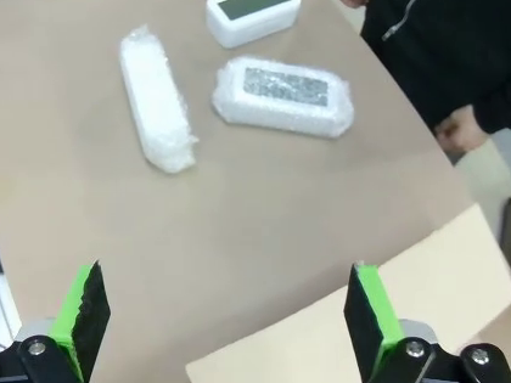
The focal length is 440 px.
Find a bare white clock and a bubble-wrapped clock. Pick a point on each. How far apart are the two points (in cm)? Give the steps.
Bare white clock: at (252, 11), depth: about 60.8 cm
Bubble-wrapped clock: at (285, 96), depth: about 53.9 cm
Offset in the image plane: about 13.5 cm
Depth offset = 60.8 - 53.9 = 6.9 cm
Distance = sqrt(offset in the image plane^2 + depth offset^2) = sqrt(13.5^2 + 6.9^2) = 15.2 cm
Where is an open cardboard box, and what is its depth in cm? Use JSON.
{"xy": [325, 358], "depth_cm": 34.1}
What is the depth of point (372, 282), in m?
0.123
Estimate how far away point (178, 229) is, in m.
0.511
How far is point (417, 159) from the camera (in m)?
0.567
